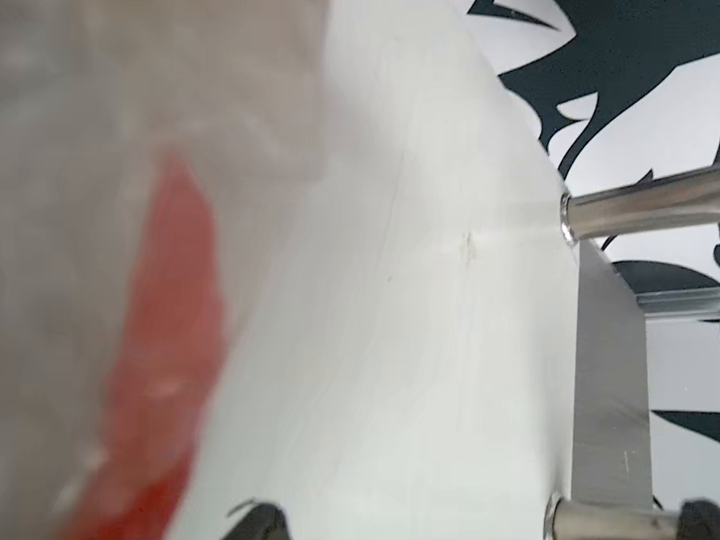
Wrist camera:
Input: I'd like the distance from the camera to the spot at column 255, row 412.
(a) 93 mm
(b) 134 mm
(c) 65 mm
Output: (b) 134 mm
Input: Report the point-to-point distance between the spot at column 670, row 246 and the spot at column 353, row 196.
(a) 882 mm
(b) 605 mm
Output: (b) 605 mm
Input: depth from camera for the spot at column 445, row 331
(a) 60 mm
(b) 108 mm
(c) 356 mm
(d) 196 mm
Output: (d) 196 mm
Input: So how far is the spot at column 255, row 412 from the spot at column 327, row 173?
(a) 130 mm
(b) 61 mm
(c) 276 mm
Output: (b) 61 mm
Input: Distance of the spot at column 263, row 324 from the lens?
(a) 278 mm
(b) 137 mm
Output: (b) 137 mm
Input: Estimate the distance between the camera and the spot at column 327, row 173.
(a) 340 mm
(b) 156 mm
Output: (b) 156 mm
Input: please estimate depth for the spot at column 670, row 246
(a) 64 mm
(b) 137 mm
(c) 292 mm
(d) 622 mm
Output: (d) 622 mm
